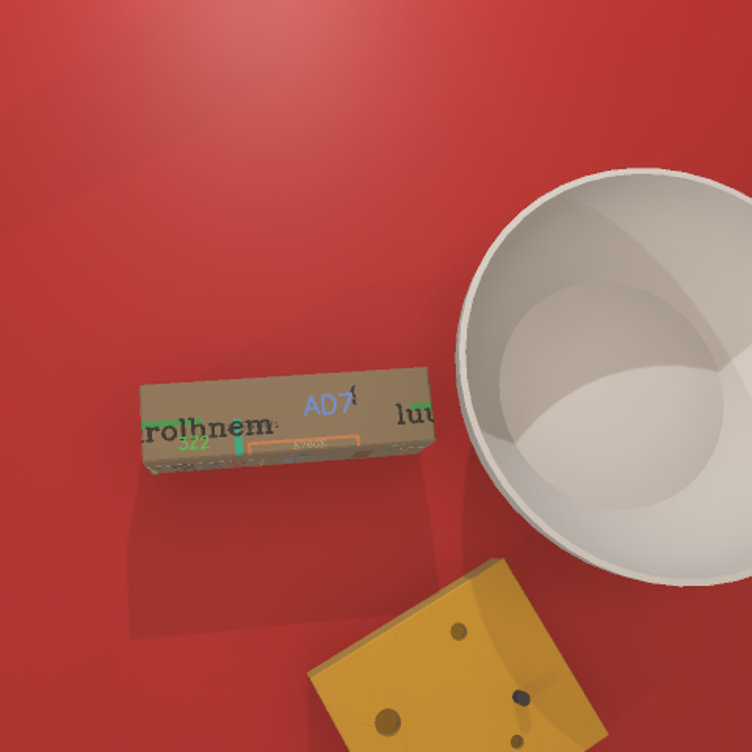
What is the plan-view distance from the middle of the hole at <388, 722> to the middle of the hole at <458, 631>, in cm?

4.6

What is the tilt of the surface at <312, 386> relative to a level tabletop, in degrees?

0

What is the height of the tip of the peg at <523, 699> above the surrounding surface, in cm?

0.6

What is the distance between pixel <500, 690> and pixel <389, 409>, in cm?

12.3

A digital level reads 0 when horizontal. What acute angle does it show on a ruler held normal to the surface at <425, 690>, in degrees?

90

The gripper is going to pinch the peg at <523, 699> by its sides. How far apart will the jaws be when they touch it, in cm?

0.6

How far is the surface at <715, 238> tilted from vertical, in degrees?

27

